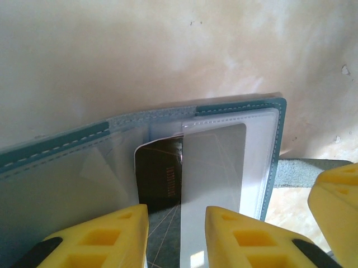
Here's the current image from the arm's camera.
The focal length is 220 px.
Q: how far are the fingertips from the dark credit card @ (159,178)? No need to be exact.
Estimated at 18 millimeters.
